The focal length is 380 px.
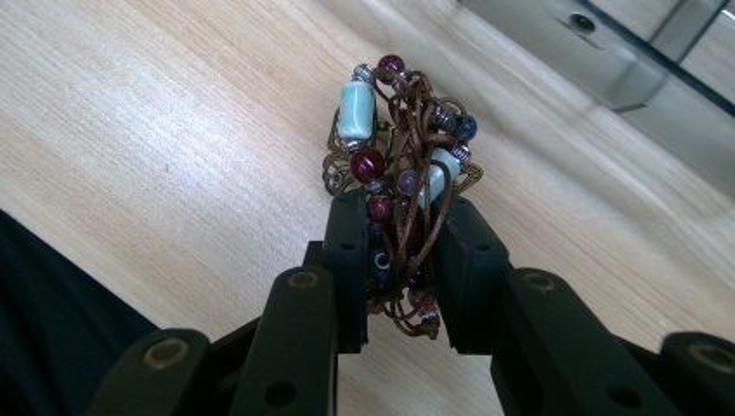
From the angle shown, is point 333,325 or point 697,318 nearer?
point 333,325

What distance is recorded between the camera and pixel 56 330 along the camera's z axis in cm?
15.7

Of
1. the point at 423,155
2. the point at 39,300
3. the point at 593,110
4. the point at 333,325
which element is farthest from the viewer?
the point at 39,300

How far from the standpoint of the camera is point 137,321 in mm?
149

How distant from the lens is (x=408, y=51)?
0.128 metres

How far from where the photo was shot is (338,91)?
131mm

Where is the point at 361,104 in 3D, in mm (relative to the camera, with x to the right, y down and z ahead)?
(-1, -26, 95)

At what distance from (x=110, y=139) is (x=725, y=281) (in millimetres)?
225

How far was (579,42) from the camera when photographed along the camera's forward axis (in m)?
0.095

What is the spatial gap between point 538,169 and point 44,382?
222 millimetres

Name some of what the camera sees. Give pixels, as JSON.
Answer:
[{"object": "beaded bracelet", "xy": [397, 163]}]

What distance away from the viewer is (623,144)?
5.01 inches

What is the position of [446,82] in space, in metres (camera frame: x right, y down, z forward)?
(0.027, -0.043, 0.128)

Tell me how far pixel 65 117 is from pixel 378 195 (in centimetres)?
12.5

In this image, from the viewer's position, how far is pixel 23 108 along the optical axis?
138 mm

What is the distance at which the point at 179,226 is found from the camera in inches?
5.47

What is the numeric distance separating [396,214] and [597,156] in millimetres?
82

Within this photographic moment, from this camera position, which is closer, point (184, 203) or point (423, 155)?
point (423, 155)
